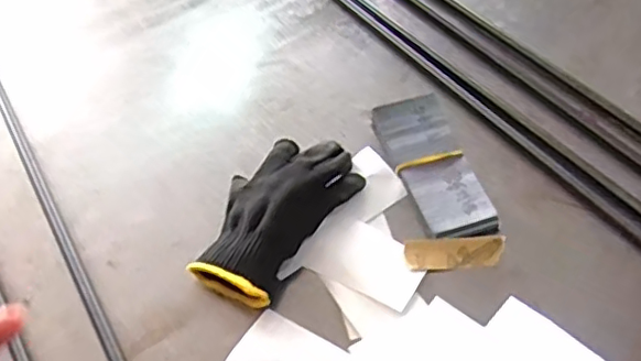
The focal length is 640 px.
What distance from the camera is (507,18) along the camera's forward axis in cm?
77.4

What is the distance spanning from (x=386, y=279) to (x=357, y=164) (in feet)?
0.438

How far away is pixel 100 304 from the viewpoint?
57.8 centimetres

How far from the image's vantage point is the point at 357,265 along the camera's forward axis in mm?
581

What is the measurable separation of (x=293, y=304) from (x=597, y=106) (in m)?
0.386

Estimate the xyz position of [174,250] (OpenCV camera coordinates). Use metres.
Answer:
(-0.138, 0.066, 0.604)

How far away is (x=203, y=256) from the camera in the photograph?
0.582m

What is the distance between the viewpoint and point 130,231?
62.5 cm

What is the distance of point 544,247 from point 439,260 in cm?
9.7

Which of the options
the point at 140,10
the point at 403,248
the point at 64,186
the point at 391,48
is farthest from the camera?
the point at 140,10

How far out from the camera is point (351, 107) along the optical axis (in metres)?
0.704

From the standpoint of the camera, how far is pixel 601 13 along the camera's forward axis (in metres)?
0.776

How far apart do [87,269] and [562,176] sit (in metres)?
0.468

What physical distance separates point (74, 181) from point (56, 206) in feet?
0.119

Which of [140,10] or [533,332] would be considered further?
[140,10]

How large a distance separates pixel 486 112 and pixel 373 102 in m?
0.121

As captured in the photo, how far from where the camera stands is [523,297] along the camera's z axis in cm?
55.8

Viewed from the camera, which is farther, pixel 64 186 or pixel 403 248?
pixel 64 186

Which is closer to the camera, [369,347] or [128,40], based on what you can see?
[369,347]

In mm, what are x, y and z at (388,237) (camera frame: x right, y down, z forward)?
(64, 53, 601)

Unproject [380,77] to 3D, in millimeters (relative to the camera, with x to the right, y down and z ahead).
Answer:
(69, -118, 730)

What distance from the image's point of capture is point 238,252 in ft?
1.863

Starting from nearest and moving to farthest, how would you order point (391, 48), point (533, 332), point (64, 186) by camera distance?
point (533, 332)
point (64, 186)
point (391, 48)
